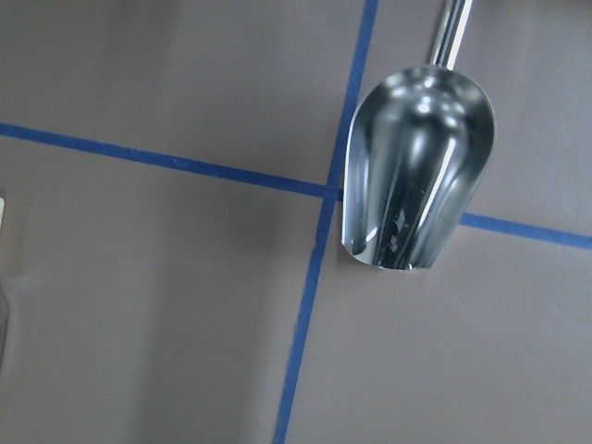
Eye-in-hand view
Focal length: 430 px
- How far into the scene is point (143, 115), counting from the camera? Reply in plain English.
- I'd estimate 13.5in.
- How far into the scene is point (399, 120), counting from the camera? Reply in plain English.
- I'd estimate 11.8in.
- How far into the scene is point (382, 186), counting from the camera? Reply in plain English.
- I'd estimate 12.2in.
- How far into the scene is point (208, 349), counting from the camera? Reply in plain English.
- I'd estimate 13.5in.
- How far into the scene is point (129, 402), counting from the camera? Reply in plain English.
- I'd estimate 13.6in.
